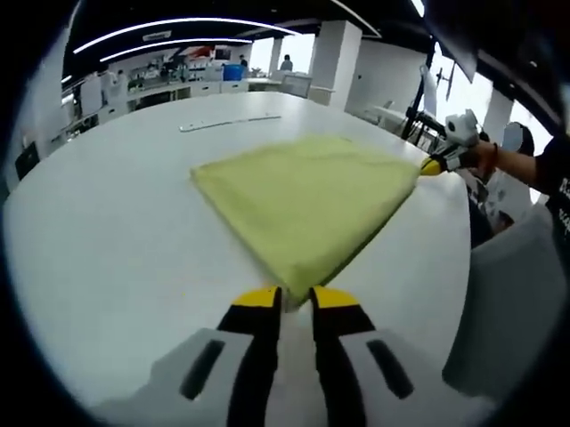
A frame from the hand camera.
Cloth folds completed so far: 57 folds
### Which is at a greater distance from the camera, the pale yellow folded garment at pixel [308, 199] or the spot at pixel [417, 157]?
It would be the spot at pixel [417, 157].

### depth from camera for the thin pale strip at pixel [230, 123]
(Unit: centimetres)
It's roughly 43.2cm from the lens.

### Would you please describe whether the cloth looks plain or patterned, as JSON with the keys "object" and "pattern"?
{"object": "cloth", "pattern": "plain"}

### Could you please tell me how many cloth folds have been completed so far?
So far, 57 folds have been completed.

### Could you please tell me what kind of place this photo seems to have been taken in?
An indoor lab or office

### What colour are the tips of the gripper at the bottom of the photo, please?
Yellow and black

